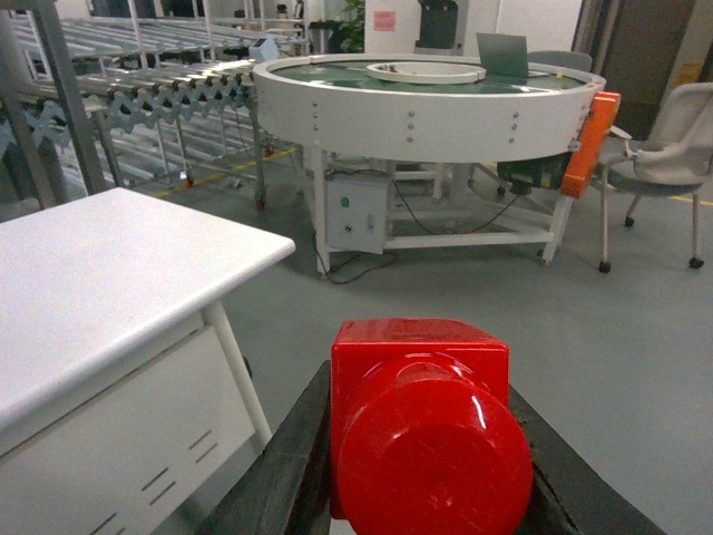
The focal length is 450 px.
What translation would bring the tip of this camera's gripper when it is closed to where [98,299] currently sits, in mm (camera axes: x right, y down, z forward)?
(-356, 3, 489)

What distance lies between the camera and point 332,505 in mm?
78

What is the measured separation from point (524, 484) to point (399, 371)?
23 millimetres

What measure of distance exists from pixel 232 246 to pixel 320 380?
0.670 metres

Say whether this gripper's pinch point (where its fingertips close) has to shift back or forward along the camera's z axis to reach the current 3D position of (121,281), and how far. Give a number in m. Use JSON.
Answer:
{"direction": "forward", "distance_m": 0.528}

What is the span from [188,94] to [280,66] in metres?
0.508

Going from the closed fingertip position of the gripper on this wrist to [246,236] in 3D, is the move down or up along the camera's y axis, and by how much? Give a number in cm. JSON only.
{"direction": "up", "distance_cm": 9.4}

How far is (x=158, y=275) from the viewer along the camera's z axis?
2.104 feet

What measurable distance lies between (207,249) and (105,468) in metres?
0.360

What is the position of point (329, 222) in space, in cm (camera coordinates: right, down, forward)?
(-13.9, -24.6, 192.8)

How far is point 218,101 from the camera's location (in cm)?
233.0

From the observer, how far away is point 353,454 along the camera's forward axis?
0.208 ft

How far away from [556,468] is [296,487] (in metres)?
0.039

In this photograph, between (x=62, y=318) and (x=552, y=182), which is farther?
(x=552, y=182)

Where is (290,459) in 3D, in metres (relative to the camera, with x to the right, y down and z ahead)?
(-0.011, 0.027, 0.067)

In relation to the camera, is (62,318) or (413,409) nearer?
(413,409)

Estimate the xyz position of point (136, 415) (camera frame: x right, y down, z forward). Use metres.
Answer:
(-0.350, 0.211, 0.696)

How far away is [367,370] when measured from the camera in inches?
2.97

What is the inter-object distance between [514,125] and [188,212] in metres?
1.267

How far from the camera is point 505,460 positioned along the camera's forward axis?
0.201 feet

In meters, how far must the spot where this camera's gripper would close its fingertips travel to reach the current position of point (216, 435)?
0.826

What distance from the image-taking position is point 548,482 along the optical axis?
0.065 metres

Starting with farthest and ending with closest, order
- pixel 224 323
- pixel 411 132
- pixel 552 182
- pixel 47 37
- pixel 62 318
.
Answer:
1. pixel 552 182
2. pixel 411 132
3. pixel 47 37
4. pixel 224 323
5. pixel 62 318

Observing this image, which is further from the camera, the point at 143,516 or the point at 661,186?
the point at 661,186

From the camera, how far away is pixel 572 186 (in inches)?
73.45

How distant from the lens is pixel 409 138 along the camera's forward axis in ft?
5.321

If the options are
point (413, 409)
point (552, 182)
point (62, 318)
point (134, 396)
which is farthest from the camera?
point (552, 182)
